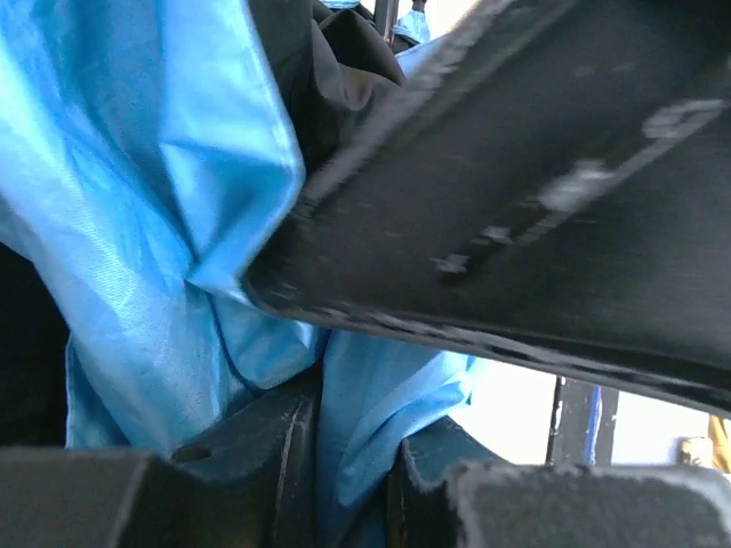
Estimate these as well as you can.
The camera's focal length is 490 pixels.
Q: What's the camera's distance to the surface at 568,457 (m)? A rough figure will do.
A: Approx. 0.34 m
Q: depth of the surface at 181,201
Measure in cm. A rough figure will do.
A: Approx. 9 cm
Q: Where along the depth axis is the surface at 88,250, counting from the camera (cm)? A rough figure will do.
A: Approx. 9 cm
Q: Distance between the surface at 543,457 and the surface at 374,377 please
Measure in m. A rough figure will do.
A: Approx. 0.27 m
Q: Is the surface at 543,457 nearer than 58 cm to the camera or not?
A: Yes
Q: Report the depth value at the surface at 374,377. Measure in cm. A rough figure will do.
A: Approx. 10 cm
